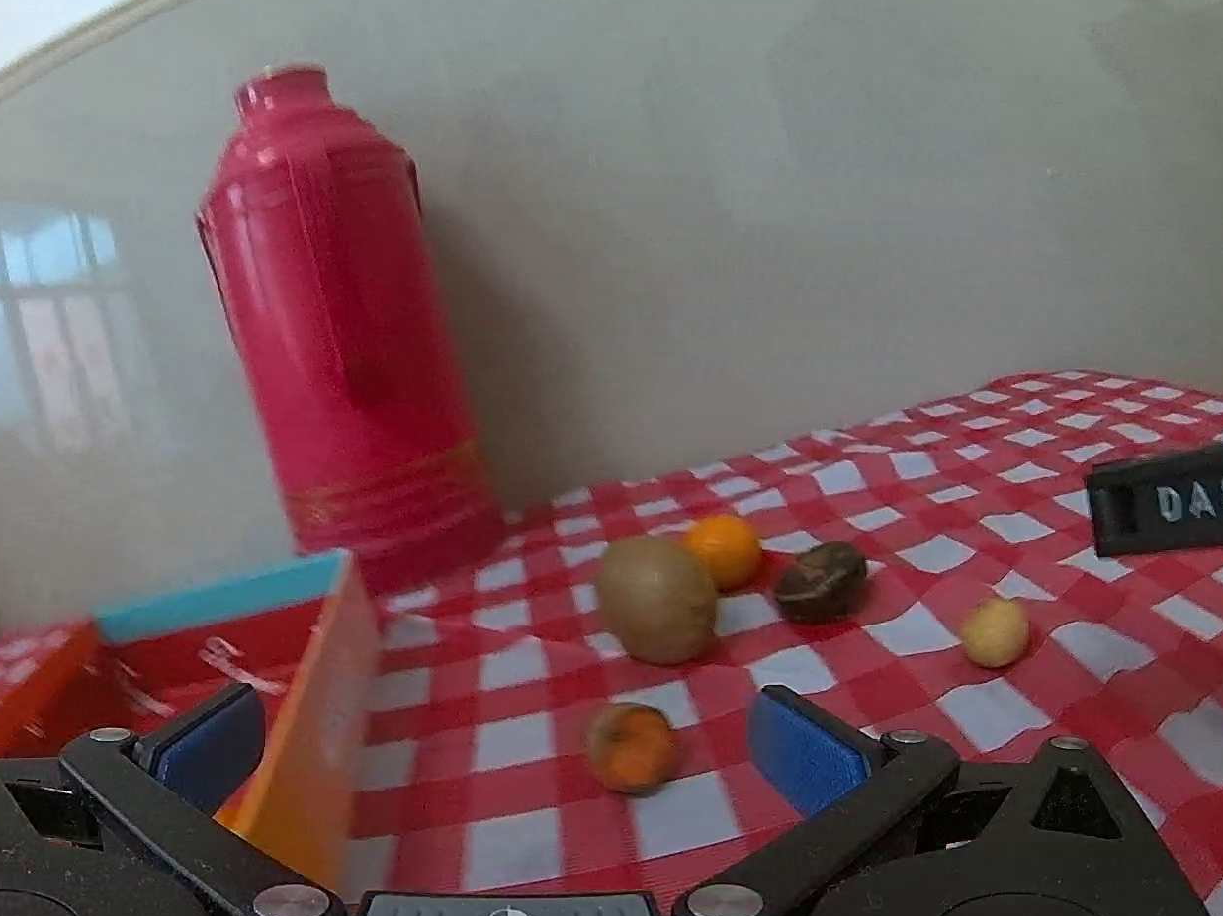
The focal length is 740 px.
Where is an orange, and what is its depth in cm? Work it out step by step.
Position in the image: (726, 545)
Opposite edges: (704, 519), (751, 578)
Span in the image = √((751 − 704)² + (578 − 519)²) = 75 px
True span ≈ 3.8 cm
Depth = focal length × true span / span in the image = 740 × 3.8 / 75 = 37.5 cm
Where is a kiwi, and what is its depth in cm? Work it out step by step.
Position in the image: (655, 590)
Opposite edges: (656, 537), (656, 663)
Span in the image = 663 − 537 = 126 px
True span ≈ 5.2 cm
Depth = focal length × true span / span in the image = 740 × 5.2 / 126 = 30.5 cm
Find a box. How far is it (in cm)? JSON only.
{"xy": [270, 639], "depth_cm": 38.7}
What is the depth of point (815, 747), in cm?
10.8
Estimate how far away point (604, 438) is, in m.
0.602
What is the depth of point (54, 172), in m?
0.541
